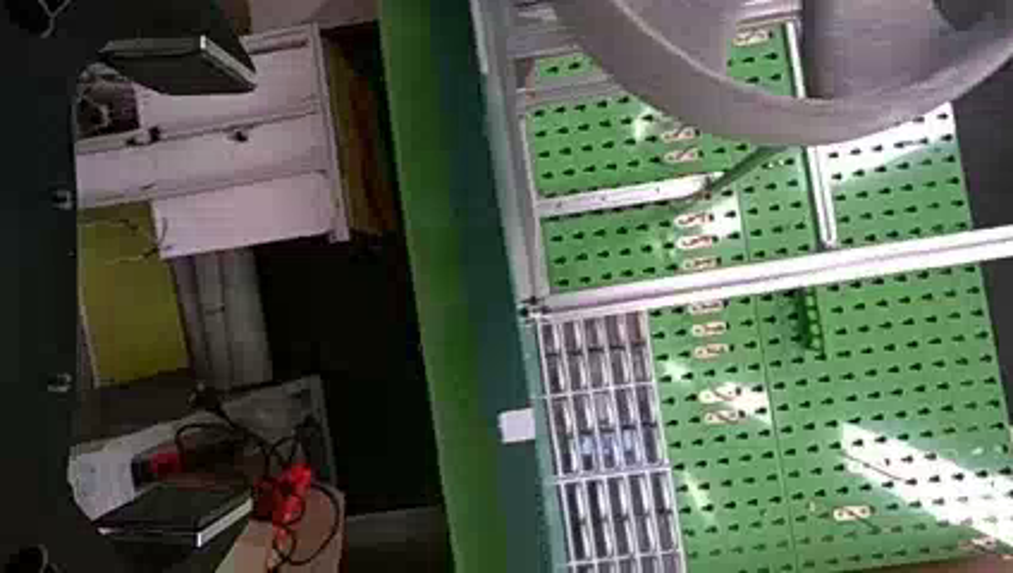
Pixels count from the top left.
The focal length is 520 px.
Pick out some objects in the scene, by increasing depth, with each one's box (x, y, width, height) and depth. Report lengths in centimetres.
aluminum profile frame: [475, 0, 538, 320], 36.1 cm
red cable connector: [256, 463, 57, 65], 72.8 cm
white drawer cabinet: [76, 26, 273, 232], 86.9 cm
yellow panel: [79, 203, 110, 181], 100.2 cm
green perforated metal board: [526, 31, 487, 542], 114.8 cm

